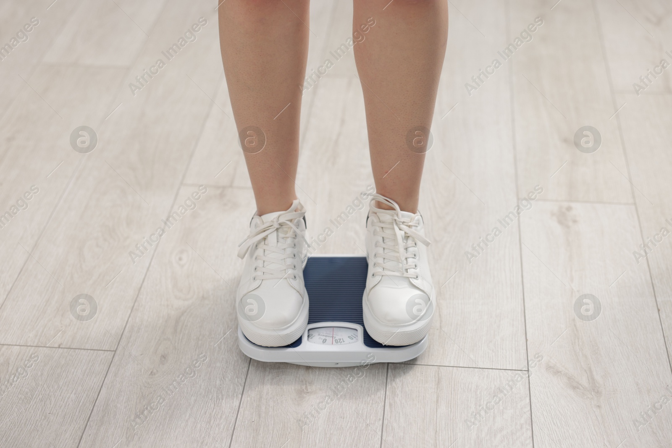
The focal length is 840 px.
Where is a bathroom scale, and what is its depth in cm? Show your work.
Location: (333, 322)
Edges: (240, 349), (426, 336)
Span in pixels = sqrt((426 - 240)**2 + (349 - 336)**2) = 186 px
Actual span ~ 26.3 cm
Depth = focal length * actual span / span in pixels = 840 * 26.3 / 186 = 118.8 cm
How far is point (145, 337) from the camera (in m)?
1.23
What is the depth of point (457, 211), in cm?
140.6
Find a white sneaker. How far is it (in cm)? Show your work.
Location: (397, 276)
Edges: (390, 199), (401, 344)
Span in pixels = sqrt((401 - 390)**2 + (344 - 199)**2) = 145 px
Actual span ~ 20.4 cm
Depth = focal length * actual span / span in pixels = 840 * 20.4 / 145 = 118.2 cm
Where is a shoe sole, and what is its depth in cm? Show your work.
Location: (395, 330)
Edges: (364, 323), (429, 331)
Span in pixels = sqrt((429 - 364)**2 + (331 - 323)**2) = 65 px
Actual span ~ 8.9 cm
Depth = focal length * actual span / span in pixels = 840 * 8.9 / 65 = 115.0 cm
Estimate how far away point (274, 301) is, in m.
1.16
